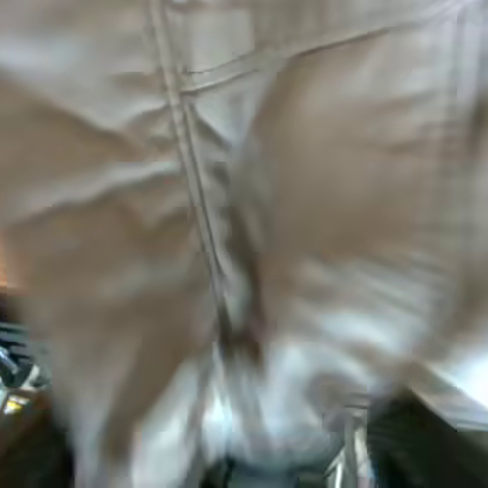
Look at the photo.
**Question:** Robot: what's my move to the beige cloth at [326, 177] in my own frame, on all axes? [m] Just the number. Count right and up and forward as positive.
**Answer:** (+0.036, +0.014, +0.099)

